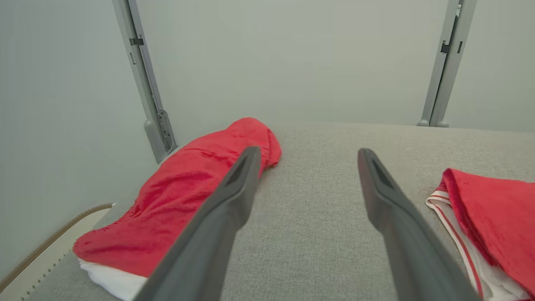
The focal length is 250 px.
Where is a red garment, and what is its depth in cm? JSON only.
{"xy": [127, 246], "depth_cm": 22.3}
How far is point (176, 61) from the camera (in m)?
0.838
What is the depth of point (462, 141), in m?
0.434
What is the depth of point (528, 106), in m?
0.791
